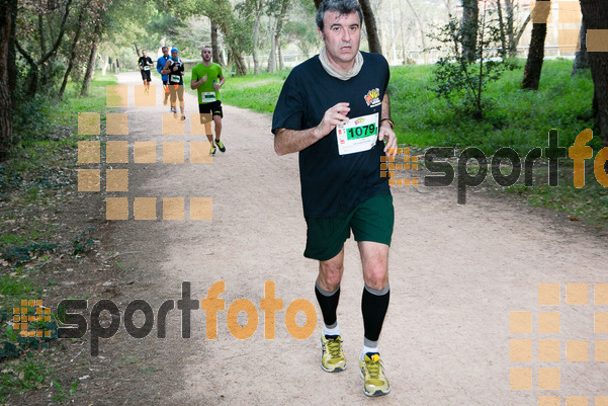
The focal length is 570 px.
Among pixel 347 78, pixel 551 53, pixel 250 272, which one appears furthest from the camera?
pixel 551 53

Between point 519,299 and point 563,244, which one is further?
point 563,244

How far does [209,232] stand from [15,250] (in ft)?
7.29

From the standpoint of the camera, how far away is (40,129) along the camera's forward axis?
16.5 m

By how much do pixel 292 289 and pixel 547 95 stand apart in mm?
13046

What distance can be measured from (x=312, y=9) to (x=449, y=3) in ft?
57.4

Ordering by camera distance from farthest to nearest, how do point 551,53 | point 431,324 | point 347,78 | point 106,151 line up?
point 551,53, point 106,151, point 431,324, point 347,78

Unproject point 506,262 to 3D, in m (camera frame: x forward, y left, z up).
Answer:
(5.76, -2.06, -0.61)

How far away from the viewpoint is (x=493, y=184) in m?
8.89

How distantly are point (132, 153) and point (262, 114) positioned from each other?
22.5 ft

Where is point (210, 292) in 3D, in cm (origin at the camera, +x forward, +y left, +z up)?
(543, 87, -83)

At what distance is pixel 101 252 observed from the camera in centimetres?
680

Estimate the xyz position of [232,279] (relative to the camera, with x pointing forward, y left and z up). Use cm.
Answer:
(570, 70, -75)

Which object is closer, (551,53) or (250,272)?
(250,272)

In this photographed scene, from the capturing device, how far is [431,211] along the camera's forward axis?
774cm

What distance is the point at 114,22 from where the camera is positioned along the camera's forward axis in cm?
2930

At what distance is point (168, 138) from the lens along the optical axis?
50.4 feet

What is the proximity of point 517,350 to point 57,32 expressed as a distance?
86.6 feet

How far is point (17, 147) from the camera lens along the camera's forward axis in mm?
13030

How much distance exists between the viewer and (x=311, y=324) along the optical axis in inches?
186

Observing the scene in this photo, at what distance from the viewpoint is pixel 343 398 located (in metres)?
3.65

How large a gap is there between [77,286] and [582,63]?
17.9 metres

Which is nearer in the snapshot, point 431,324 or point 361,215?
point 361,215
